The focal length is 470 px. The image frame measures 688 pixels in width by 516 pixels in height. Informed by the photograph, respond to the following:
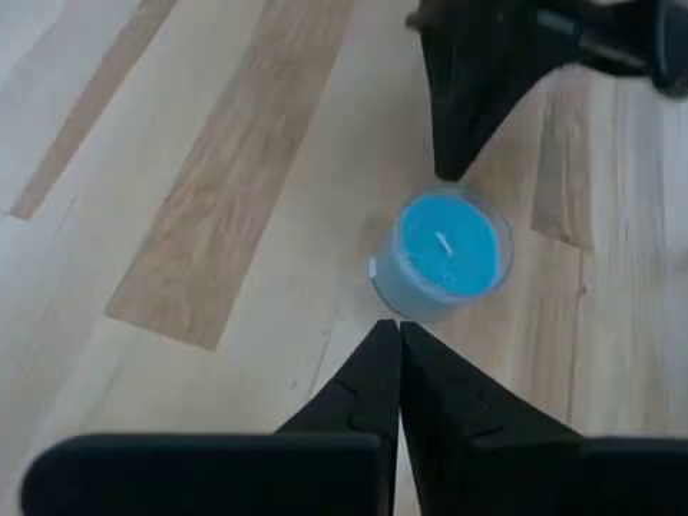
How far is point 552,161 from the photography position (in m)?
0.27

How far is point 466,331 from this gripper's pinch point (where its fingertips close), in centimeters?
11.6

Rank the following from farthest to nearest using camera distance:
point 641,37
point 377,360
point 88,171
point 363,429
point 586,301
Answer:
point 586,301, point 88,171, point 641,37, point 377,360, point 363,429

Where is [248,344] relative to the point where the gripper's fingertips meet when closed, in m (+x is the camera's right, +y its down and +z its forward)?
(-0.052, 0.016, 0.083)

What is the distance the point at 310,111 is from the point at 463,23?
0.09 meters

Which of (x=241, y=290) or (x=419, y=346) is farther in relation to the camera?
(x=241, y=290)

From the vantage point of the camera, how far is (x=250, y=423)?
180 millimetres

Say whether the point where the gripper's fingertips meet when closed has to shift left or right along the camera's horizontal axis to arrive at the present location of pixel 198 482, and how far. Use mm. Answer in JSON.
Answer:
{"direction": "left", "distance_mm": 25}

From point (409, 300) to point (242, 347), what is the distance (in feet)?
0.23

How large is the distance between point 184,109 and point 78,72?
0.05 m

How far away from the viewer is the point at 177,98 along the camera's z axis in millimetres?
228

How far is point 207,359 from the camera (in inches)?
7.32

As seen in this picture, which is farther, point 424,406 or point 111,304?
point 111,304

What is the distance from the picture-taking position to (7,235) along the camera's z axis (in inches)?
7.35

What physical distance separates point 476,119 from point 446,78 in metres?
0.02

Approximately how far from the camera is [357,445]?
0.116 feet

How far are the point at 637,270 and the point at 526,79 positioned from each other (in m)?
0.13

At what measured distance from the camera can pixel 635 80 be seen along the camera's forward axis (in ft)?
1.04

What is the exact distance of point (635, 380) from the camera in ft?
0.74

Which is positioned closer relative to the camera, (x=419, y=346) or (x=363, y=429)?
(x=363, y=429)

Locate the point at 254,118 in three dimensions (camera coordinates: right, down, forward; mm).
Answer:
(-44, -70, 234)

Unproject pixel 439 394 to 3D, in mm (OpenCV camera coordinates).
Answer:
(14, 20, 69)

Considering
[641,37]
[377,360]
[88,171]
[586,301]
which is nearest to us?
[377,360]

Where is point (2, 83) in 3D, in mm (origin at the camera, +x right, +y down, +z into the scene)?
(-152, -77, 211)

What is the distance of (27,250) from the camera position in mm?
187

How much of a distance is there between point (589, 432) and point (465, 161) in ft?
0.45

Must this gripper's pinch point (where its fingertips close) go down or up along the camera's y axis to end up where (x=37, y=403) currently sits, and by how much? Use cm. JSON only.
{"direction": "down", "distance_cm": 3.2}
